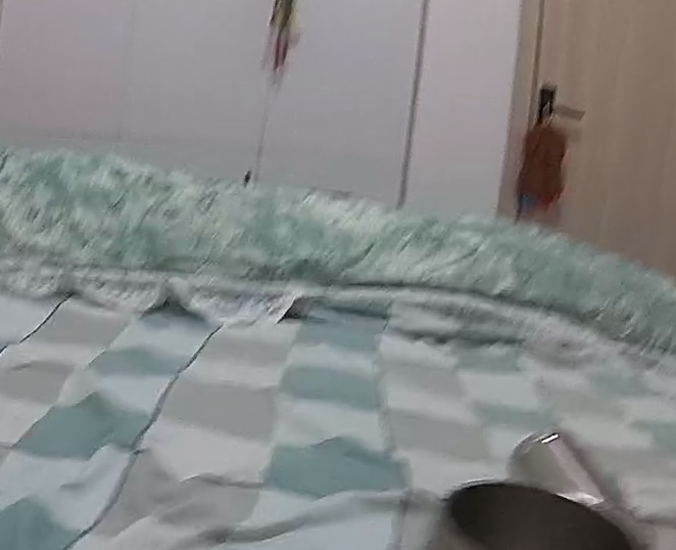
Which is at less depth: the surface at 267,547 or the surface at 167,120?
surface at 267,547

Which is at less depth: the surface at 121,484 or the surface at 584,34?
surface at 121,484

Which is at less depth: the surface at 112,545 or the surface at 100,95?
surface at 112,545

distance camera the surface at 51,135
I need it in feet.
7.2

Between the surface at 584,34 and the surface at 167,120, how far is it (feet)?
4.3

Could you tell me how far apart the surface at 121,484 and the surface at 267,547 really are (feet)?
0.4

